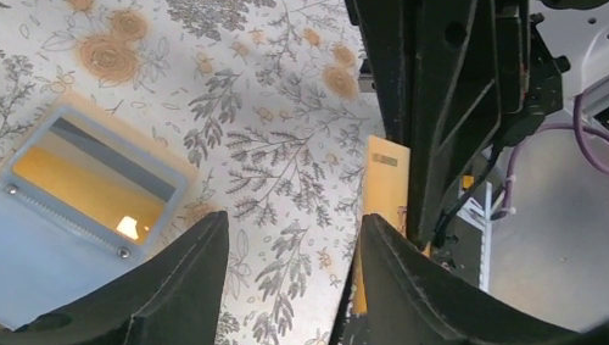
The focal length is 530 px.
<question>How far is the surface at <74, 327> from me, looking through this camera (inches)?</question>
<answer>2.7 in.</answer>
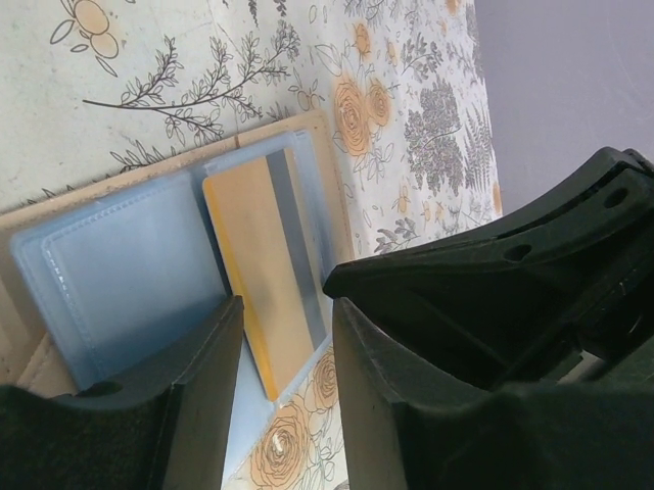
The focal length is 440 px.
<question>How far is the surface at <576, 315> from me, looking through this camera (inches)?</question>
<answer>6.0 in.</answer>
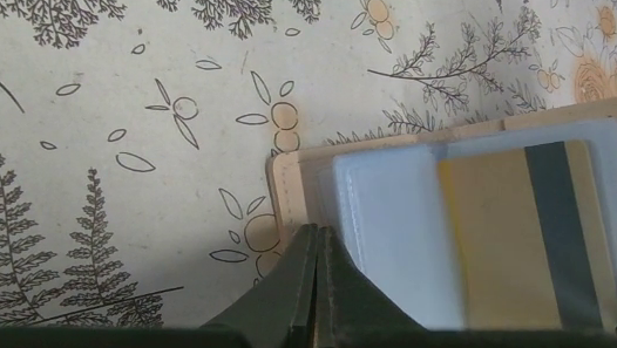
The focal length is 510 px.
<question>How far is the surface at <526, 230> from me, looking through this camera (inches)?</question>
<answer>6.0 in.</answer>
